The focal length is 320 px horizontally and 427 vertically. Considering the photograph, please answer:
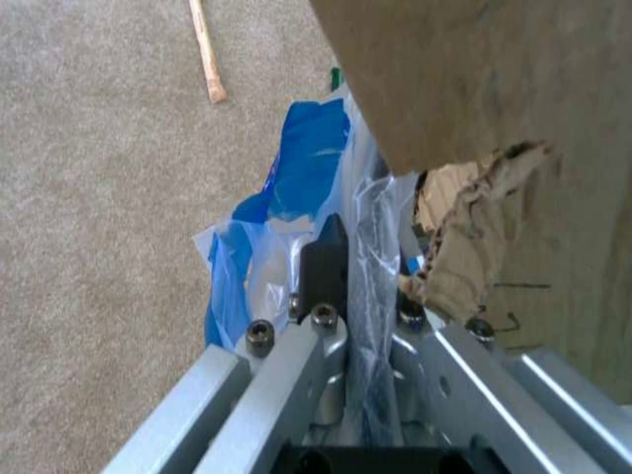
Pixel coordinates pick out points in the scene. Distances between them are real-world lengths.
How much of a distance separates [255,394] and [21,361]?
1.286 feet

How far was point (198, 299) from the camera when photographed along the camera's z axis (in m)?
0.39

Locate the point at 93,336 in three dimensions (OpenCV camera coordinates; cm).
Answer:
(-24.6, 8.1, 34.9)

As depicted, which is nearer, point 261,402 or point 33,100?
point 261,402

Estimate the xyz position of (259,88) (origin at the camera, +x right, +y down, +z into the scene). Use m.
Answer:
(-0.093, -0.184, 0.524)

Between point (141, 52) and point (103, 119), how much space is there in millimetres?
109

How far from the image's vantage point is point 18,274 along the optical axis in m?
0.35

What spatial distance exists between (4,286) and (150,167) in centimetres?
18.3

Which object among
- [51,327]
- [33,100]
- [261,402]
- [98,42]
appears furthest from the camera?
[98,42]

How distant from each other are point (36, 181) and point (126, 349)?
20.1cm

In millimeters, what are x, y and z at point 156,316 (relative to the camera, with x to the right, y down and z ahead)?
(-186, 69, 372)

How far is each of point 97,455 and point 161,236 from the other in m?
0.19

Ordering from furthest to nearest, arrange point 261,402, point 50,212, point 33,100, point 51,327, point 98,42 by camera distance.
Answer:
1. point 98,42
2. point 33,100
3. point 50,212
4. point 51,327
5. point 261,402

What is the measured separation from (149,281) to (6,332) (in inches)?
5.48

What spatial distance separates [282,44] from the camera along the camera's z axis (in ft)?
1.87

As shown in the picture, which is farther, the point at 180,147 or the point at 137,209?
the point at 180,147

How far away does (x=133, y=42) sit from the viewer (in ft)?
1.62

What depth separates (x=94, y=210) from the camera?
1.296 ft

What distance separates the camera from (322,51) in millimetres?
587

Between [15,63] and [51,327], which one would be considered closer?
[51,327]

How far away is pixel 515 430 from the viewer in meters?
0.06

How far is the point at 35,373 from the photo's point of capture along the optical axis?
326 millimetres

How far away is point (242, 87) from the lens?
0.52 meters
